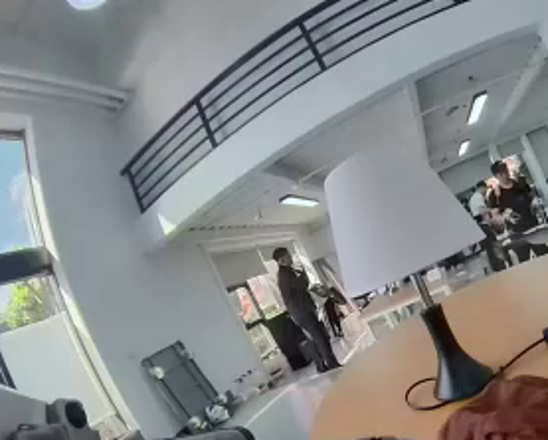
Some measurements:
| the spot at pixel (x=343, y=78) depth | 2.82 m |
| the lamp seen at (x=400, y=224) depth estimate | 0.31 m |
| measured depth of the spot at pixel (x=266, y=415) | 2.73 m |
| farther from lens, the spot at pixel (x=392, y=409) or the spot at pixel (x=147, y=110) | The spot at pixel (x=147, y=110) |
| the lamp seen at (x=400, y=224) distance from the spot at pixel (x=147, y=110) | 4.77 m |
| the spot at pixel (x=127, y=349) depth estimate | 3.29 m |
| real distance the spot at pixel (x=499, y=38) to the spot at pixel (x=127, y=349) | 4.98 m |
